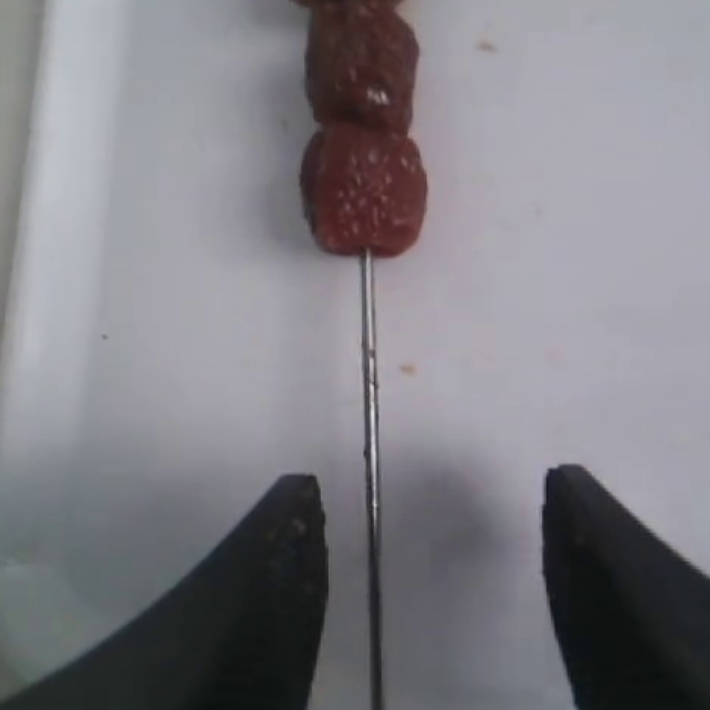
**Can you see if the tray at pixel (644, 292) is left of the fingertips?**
No.

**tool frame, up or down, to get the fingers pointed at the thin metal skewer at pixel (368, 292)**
Move the gripper up.

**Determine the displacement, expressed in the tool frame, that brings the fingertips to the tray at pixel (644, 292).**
The gripper should go 39 mm right, 30 mm up and 28 mm forward.

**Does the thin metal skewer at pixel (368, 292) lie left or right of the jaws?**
Should be left.

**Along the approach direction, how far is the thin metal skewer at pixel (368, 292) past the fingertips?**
Close to 40 mm.

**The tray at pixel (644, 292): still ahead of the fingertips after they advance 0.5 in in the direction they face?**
Yes.

